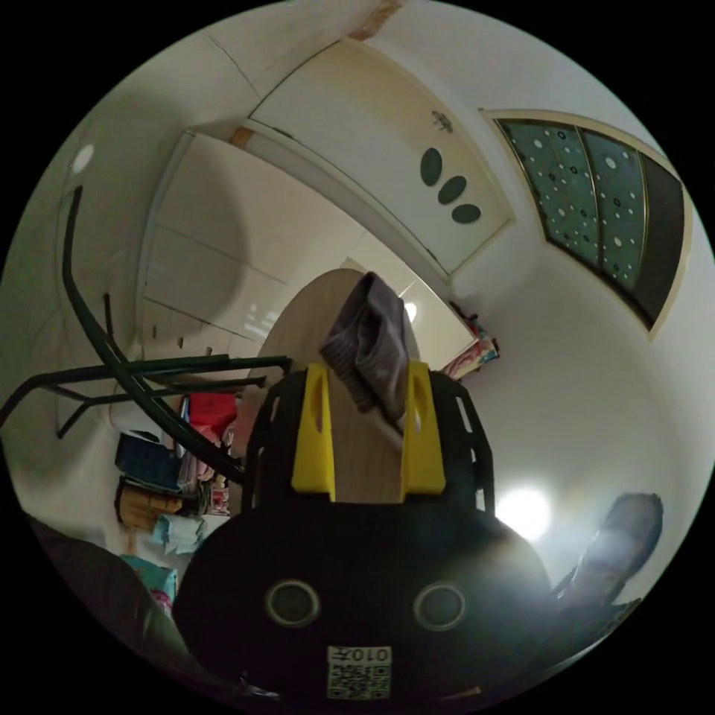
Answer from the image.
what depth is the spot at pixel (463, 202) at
1.40 meters or so.
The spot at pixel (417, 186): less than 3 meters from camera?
yes
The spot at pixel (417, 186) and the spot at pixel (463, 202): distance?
~0.49 meters
